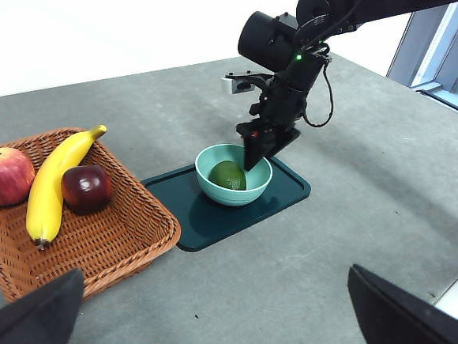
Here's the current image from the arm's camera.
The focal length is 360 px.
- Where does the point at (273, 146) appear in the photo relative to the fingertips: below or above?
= above
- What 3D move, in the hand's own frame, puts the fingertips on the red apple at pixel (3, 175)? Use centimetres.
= left 27.7; down 7.4; forward 33.7
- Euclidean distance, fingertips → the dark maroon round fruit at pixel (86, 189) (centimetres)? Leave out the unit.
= 39.3
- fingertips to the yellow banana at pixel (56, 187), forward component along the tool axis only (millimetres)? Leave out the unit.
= 353
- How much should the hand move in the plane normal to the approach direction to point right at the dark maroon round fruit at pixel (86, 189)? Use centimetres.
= left 17.4; down 9.4
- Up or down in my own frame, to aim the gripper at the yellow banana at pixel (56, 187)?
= down
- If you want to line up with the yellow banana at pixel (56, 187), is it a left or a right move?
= left
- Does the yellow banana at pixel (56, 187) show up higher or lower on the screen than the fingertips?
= higher
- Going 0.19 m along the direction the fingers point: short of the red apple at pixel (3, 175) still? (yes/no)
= yes
